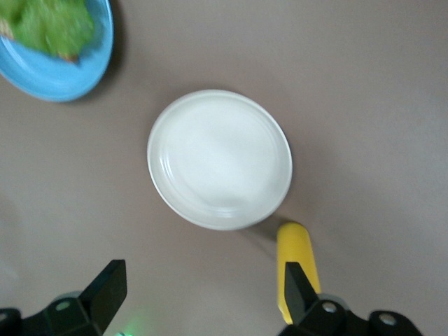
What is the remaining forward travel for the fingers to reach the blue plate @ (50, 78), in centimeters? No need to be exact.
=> 24
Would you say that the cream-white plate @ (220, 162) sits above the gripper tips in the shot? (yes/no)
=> yes
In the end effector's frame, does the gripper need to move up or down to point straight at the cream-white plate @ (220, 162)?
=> up
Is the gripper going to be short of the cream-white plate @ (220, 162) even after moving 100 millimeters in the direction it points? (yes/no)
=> yes
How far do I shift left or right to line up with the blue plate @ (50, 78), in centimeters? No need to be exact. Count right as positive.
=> -23
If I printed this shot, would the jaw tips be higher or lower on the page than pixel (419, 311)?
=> higher
